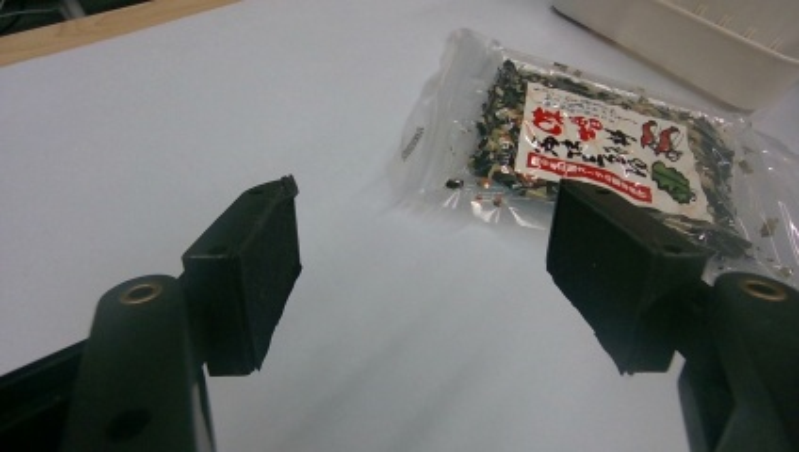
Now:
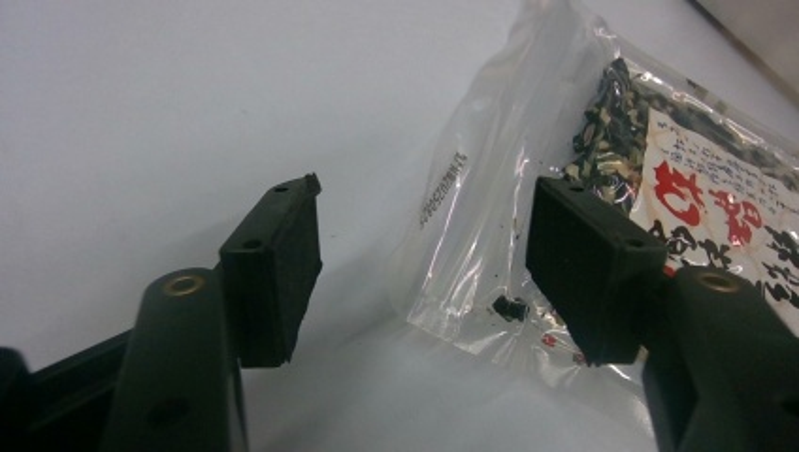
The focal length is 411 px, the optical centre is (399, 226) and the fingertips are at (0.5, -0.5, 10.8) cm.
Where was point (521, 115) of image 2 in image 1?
[451, 101]
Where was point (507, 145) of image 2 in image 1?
[444, 116]
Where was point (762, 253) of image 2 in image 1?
[603, 142]
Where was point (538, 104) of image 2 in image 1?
[459, 93]
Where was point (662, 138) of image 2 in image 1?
[536, 95]
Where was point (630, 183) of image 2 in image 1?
[516, 121]
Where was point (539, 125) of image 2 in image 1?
[462, 103]
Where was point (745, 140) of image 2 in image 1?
[595, 88]
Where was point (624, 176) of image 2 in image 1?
[512, 117]
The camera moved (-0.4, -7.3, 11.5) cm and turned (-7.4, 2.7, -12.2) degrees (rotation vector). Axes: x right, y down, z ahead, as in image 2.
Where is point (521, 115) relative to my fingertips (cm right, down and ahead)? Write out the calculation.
Match in image 1: (451, 101)
Lens distortion: small
With the camera's turn undone = (451, 101) rotated by (7.4, -2.7, 12.2) degrees = (466, 54)
Disparity in y = 54 - 115 = -61 px
Pixels from centre = 54 - 226 = -172 px
Depth = (focal length · move down - pixels from centre · move ahead) / disparity = (411 · (-7.3) - (-172) · 11.5) / (-61) = (-3000.3 - (-1978)) / (-61) = -1022.3 / (-61) = 16.8 cm
Right of the camera = (x - centre x) · depth / focal length = (521 - 399) · 16.8 / 411 = 5.0 cm
Down from the camera = (y - centre y) · depth / focal length = (115 - 226) · 16.8 / 411 = -4.5 cm
Offset = (right, down, depth) - fingertips = (5.0, -4.5, 16.8) - (0.5, -0.5, 10.8) = (4.5, -4.0, 6.0) cm
Is that point where the fingertips would close? no
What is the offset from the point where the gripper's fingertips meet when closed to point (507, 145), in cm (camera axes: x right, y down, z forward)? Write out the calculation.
Match in image 1: (444, 116)
Lens distortion: small
With the camera's turn undone = (444, 116) rotated by (7.4, -2.7, 12.2) degrees = (455, 69)
Disparity in y = 69 - 145 = -76 px
Pixels from centre = 69 - 226 = -157 px
Depth = (focal length · move down - pixels from centre · move ahead) / disparity = (411 · (-7.3) - (-157) · 11.5) / (-76) = (-3000.3 - (-1805.5)) / (-76) = -1194.8 / (-76) = 15.7 cm
Right of the camera = (x - centre x) · depth / focal length = (507 - 399) · 15.7 / 411 = 4.1 cm
Down from the camera = (y - centre y) · depth / focal length = (145 - 226) · 15.7 / 411 = -3.1 cm
Offset = (right, down, depth) - fingertips = (4.1, -3.1, 15.7) - (0.5, -0.5, 10.8) = (3.6, -2.6, 4.9) cm
Is that point where the fingertips would close? no
